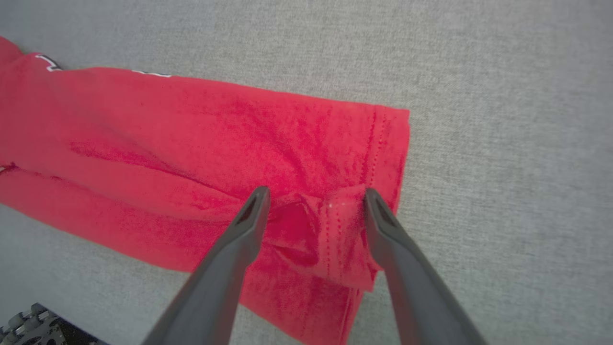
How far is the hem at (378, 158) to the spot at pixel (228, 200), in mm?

85 mm

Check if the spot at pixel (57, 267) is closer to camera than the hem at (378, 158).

no

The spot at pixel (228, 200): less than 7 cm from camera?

no

